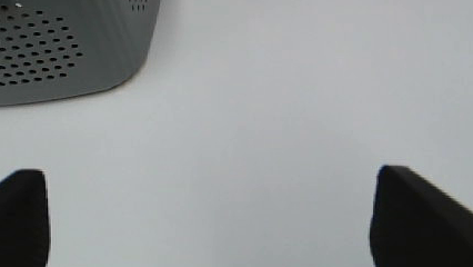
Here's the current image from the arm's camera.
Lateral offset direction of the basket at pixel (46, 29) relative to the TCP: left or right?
left
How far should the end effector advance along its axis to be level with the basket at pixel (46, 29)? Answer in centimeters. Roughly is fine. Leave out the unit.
27
